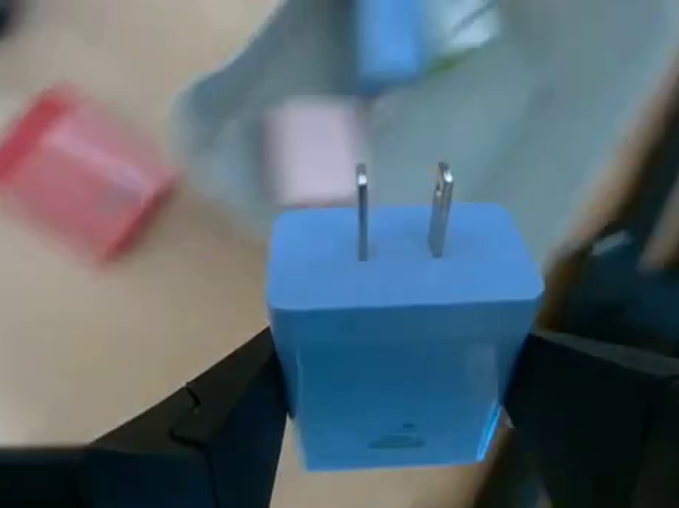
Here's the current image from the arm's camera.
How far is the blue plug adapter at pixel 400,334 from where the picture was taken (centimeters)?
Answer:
~8.0 centimeters
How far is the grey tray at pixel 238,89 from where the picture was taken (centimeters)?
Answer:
~22.7 centimeters
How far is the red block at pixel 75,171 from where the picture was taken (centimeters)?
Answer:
~18.4 centimeters
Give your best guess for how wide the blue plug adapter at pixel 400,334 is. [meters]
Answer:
~0.043 meters
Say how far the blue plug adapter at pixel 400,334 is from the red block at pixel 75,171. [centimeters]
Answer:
~16.2 centimeters
